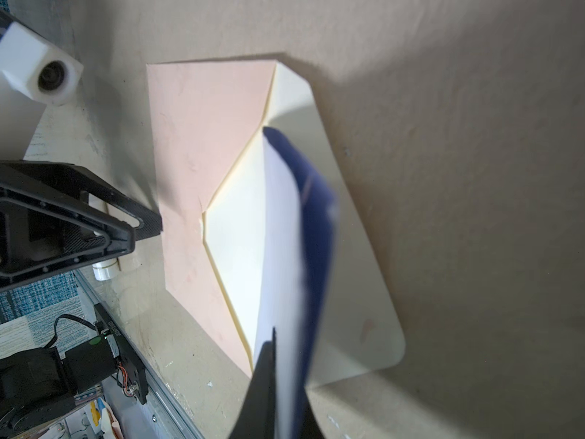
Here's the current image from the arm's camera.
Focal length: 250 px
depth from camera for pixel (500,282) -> 66 mm
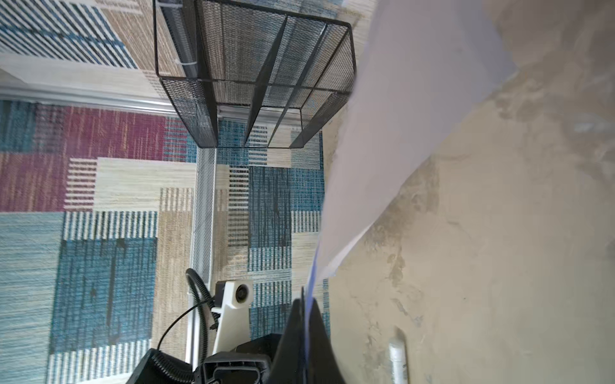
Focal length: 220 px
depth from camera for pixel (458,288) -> 275 mm
